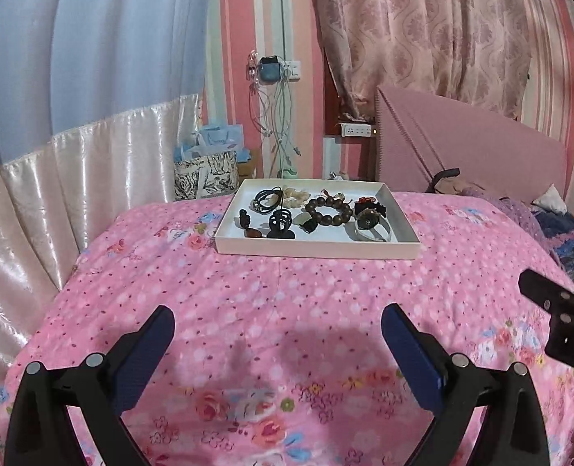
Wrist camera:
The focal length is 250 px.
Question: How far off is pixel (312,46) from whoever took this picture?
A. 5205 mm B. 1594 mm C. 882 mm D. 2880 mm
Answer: C

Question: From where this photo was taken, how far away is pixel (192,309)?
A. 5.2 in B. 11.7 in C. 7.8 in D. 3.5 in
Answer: B

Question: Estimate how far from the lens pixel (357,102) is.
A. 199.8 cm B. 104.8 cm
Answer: B

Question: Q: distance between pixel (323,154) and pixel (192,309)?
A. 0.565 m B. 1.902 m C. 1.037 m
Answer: C

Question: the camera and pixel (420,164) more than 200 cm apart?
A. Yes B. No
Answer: B

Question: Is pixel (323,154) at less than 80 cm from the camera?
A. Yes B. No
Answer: B

